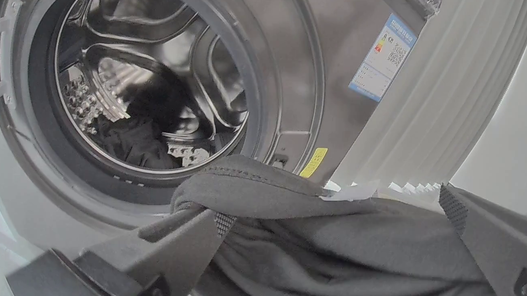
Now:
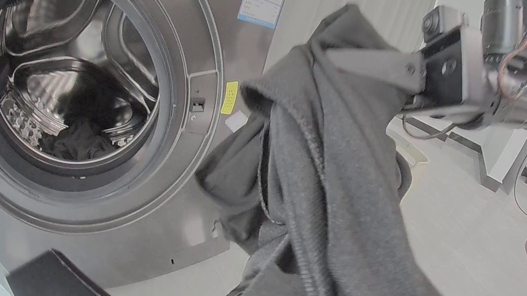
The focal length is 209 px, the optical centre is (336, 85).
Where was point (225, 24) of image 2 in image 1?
[334, 90]
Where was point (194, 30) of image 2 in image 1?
[300, 88]
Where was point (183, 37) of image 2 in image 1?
[286, 92]
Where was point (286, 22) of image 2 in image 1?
hidden
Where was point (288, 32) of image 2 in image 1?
hidden
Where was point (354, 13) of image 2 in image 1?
moved
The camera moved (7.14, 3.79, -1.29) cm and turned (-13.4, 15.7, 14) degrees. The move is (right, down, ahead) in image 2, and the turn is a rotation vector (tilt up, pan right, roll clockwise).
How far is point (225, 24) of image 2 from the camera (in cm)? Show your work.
Same point in image 1: (334, 90)
Lens distortion: too large to triangulate
Depth: about 25.5 cm
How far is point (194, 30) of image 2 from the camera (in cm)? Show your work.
Same point in image 1: (300, 88)
Lens distortion: too large to triangulate
Depth: about 23.2 cm
